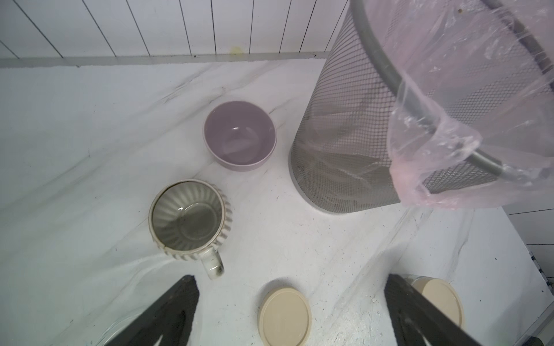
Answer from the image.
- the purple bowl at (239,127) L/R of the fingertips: left
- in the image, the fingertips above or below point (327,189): below
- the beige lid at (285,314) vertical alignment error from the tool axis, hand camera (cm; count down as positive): +21.4
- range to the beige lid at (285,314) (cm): 28.7
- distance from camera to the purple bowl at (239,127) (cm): 35.1
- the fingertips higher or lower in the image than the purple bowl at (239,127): lower
